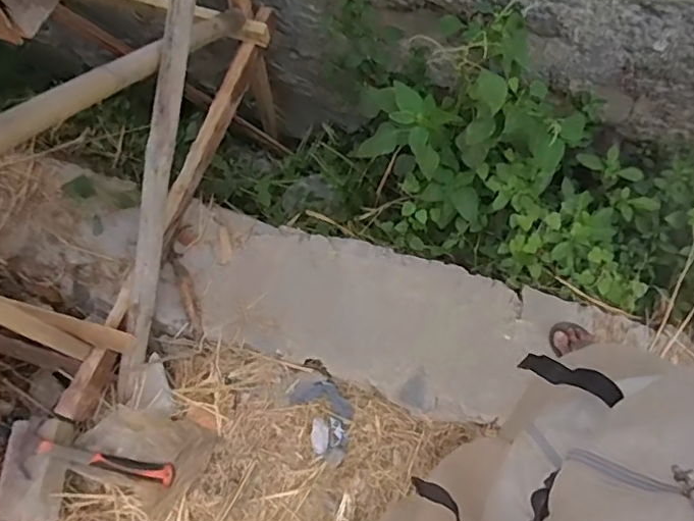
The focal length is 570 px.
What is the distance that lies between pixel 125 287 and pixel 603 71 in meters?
1.392

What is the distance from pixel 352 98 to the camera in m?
2.047

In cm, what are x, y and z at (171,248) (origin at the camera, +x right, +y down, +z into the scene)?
(-46.3, -3.4, 154.1)

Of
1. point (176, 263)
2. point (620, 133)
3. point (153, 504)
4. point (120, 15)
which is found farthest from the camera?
point (120, 15)

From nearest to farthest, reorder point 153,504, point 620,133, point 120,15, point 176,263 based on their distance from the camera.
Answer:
point 153,504 → point 176,263 → point 620,133 → point 120,15

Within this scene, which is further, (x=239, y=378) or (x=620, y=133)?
(x=620, y=133)

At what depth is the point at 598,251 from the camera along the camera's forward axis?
60.64 inches

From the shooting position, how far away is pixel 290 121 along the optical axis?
7.593 ft

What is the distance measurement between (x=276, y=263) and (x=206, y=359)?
11.75 inches

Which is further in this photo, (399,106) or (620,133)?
(620,133)

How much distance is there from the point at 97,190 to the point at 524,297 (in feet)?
3.903

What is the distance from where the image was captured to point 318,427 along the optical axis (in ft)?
4.641

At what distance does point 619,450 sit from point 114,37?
224.8 centimetres

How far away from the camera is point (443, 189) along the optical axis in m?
1.643

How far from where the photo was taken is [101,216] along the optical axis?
1.602 metres

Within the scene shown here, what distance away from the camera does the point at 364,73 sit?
185.6 cm

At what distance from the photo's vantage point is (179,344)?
1496 mm

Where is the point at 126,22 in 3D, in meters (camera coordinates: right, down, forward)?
(-0.796, -0.864, 2.089)

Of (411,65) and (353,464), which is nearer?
(353,464)

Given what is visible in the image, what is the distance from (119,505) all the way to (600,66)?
65.59 inches

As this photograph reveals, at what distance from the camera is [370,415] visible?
4.621 feet

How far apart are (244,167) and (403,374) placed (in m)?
1.321

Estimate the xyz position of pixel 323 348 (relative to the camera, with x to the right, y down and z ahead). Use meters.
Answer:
(-0.057, 0.219, 1.441)
